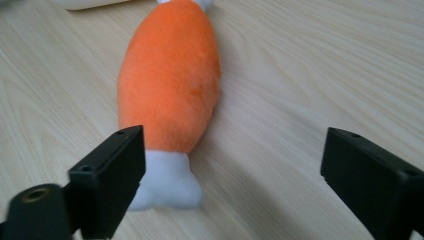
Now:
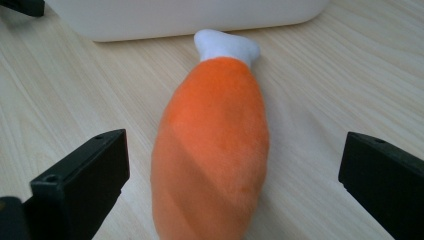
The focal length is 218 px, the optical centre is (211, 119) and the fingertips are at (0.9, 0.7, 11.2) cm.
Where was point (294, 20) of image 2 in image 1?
out of view
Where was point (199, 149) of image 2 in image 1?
[152, 61]
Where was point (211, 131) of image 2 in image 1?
[162, 47]
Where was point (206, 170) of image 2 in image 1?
[158, 76]
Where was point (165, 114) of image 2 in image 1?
[128, 46]
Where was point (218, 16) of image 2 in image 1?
out of view
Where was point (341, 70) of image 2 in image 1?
[289, 11]
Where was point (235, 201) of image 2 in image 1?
[185, 101]
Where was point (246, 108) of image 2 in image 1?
[194, 30]
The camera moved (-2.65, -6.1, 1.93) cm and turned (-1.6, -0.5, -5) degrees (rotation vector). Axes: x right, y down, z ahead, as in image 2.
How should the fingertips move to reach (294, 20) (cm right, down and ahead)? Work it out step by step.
Match in image 1: out of view, so can't triangulate
Depth by eye ≈ 19.4 cm
Right of the camera = (x - centre x) * depth / focal length = (294 - 211) * 19.4 / 218 = 7.4 cm
Down from the camera = (y - centre y) * depth / focal length = (20 - 119) * 19.4 / 218 = -8.8 cm
Offset = (right, down, depth) - fingertips = (7.4, -8.8, 19.4) - (0.9, 0.7, 11.2) = (6.5, -9.5, 8.2) cm
Is that point where the fingertips would close? no
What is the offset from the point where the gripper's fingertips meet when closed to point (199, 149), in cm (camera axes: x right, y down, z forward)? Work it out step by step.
Match in image 1: (152, 61)
Lens distortion: small
Corrected for the turn = (152, 61) rotated by (1.6, 0.5, 5) degrees = (159, 50)
Parallax in y = 50 - 149 = -99 px
Pixels from centre = 50 - 119 = -69 px
Depth = (focal length * move down - pixels from centre * move ahead) / parallax = (218 * (-6.1) - (-69) * 1.93) / (-99) = (-1329.8 - (-133.17)) / (-99) = -1196.63 / (-99) = 12.1 cm
Right of the camera = (x - centre x) * depth / focal length = (199 - 211) * 12.1 / 218 = -0.7 cm
Down from the camera = (y - centre y) * depth / focal length = (149 - 119) * 12.1 / 218 = 1.7 cm
Offset = (right, down, depth) - fingertips = (-0.7, 1.7, 12.1) - (0.9, 0.7, 11.2) = (-1.6, 1.0, 0.9) cm
Is that point where the fingertips would close? maybe
